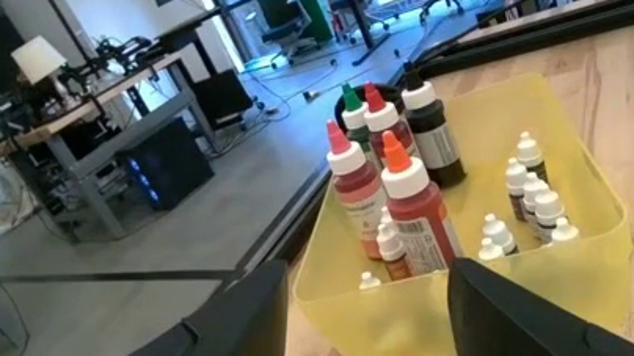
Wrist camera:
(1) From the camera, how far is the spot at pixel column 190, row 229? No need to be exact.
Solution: About 314cm from the camera.
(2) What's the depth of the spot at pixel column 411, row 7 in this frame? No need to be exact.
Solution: The camera is 478cm from the spot at pixel column 411, row 7.
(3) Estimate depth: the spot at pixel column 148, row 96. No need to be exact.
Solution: I'd say 440cm.
